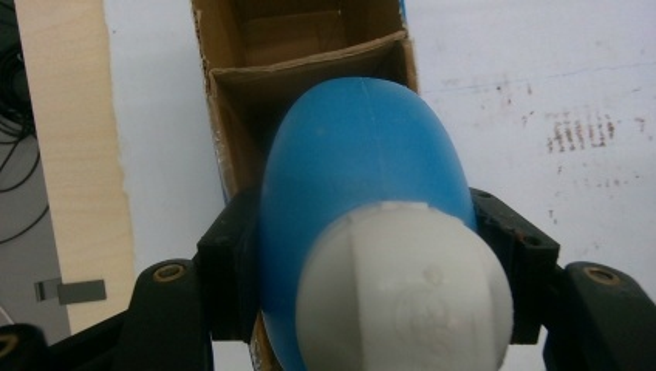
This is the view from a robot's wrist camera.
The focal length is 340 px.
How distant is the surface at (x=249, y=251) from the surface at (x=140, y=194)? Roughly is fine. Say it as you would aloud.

Eleven inches

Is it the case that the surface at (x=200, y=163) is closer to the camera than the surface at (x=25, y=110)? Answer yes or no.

Yes

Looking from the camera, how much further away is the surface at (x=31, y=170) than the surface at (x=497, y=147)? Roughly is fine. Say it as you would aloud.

Twenty-five inches

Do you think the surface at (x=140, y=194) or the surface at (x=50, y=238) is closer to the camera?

The surface at (x=140, y=194)

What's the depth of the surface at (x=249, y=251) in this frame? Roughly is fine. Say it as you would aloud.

Three inches

